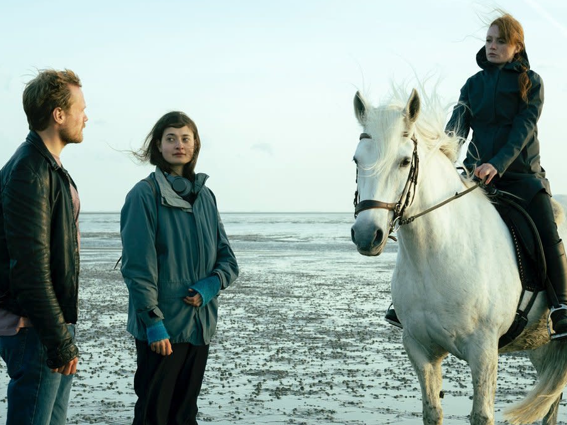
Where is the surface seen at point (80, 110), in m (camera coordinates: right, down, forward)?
(-0.95, -0.48, 3.16)

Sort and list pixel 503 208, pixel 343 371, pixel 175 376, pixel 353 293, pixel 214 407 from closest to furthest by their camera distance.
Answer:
pixel 175 376 → pixel 503 208 → pixel 214 407 → pixel 343 371 → pixel 353 293

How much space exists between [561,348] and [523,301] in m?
1.01

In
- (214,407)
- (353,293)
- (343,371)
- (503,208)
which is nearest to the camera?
(503,208)

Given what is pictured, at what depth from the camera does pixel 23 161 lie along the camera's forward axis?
9.38 ft

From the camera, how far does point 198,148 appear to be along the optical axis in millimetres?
4070

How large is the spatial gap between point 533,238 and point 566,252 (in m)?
0.59

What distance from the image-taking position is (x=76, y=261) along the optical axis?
3135mm

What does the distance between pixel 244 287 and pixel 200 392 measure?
863cm

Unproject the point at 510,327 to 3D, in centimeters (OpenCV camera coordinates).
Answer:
(150, 76, 443)

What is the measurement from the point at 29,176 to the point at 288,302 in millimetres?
10260

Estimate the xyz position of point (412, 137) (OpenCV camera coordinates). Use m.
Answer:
(0.76, -0.45, 3.97)

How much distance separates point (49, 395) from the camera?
2967mm

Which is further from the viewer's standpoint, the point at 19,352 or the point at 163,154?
the point at 163,154

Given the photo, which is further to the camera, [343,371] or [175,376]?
[343,371]

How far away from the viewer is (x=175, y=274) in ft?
12.3

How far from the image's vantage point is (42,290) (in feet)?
9.20

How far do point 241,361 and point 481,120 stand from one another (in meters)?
4.17

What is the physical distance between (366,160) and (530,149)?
5.56 feet

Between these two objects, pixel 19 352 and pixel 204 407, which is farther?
pixel 204 407

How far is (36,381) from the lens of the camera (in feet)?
9.60

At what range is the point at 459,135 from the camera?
4918 millimetres

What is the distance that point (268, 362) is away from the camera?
772 centimetres
